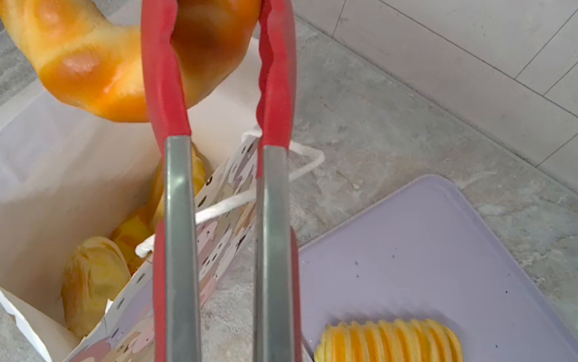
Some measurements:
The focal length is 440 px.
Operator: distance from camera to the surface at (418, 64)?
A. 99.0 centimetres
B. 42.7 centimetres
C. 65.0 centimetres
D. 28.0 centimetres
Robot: C. 65.0 centimetres
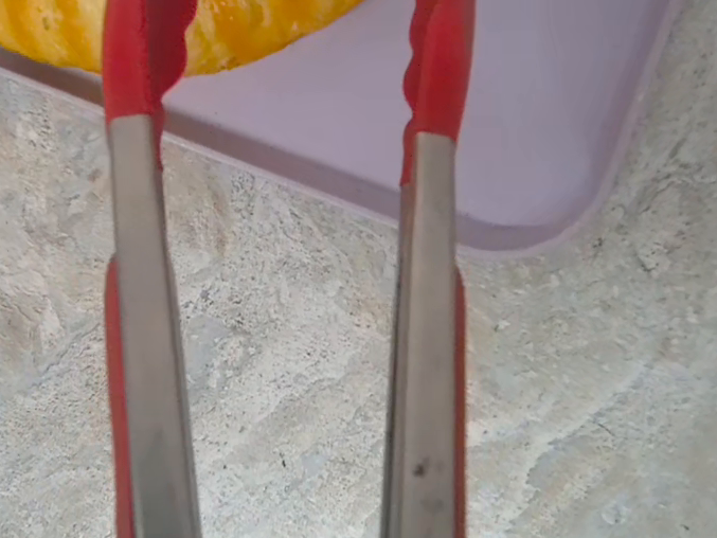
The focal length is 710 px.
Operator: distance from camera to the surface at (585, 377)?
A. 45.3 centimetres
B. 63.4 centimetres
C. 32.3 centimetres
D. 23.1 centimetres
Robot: D. 23.1 centimetres
